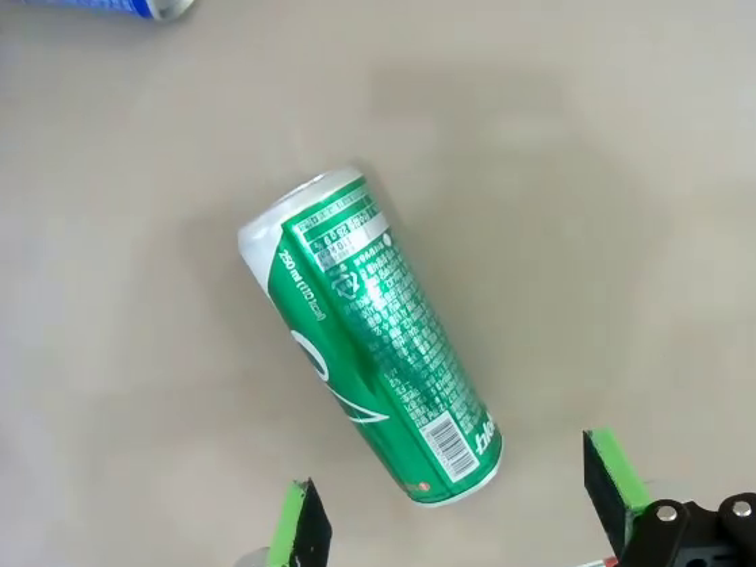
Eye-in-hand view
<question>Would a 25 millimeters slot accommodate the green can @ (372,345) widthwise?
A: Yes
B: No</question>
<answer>B</answer>
